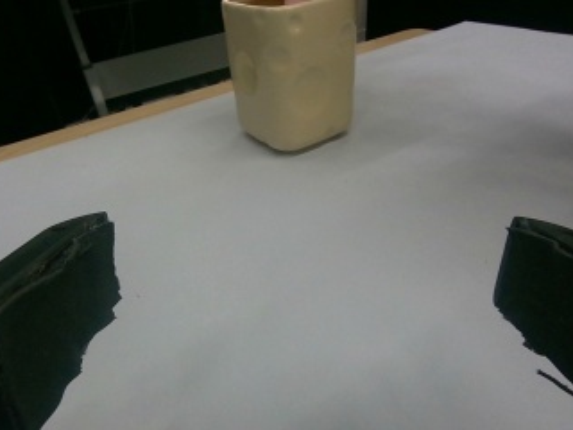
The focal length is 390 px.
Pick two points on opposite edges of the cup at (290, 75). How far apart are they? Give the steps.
Physical size: about 9.8 cm
Edges: (231, 75), (353, 75)
Size in the image = 353 - 231 = 122 px
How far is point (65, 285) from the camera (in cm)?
7.0
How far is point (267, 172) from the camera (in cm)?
30.4
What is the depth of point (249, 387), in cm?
16.5
